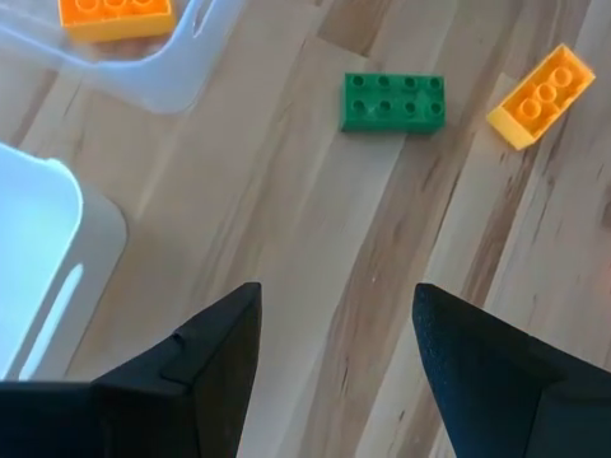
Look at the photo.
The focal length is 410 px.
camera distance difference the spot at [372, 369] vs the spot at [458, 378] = 17 cm
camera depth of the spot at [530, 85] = 26 cm
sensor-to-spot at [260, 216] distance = 26 cm
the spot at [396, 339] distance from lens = 26 cm
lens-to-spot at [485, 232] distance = 27 cm
